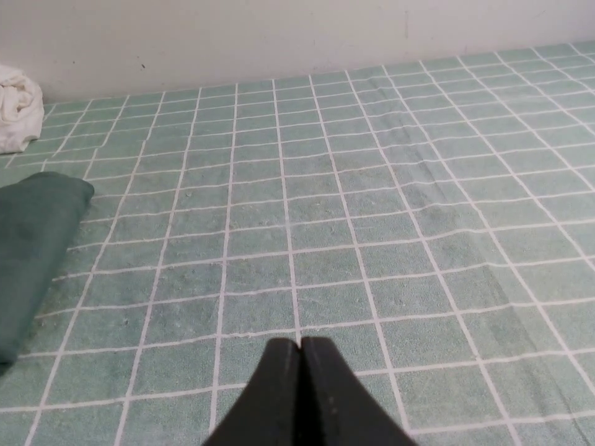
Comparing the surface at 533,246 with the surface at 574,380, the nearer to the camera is the surface at 574,380.
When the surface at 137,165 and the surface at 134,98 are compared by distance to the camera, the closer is the surface at 137,165.
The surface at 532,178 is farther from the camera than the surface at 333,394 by 38.4 cm.
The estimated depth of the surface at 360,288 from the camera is 37.1 cm.
